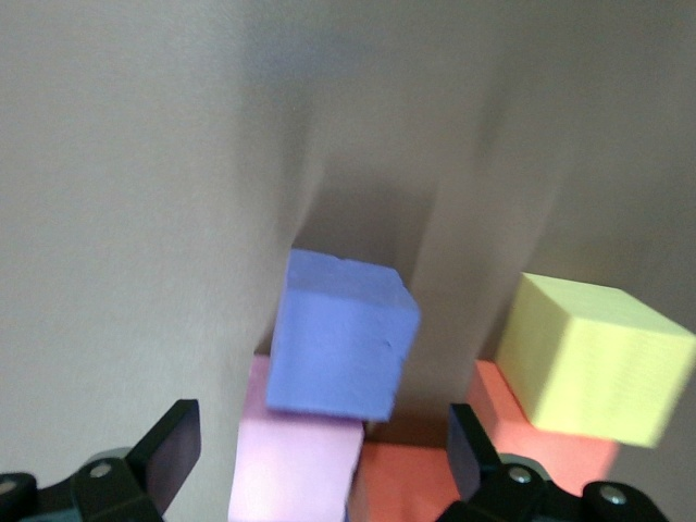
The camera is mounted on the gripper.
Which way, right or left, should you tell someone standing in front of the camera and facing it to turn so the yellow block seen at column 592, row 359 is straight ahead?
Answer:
Left
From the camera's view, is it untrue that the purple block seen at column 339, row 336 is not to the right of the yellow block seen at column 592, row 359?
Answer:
No
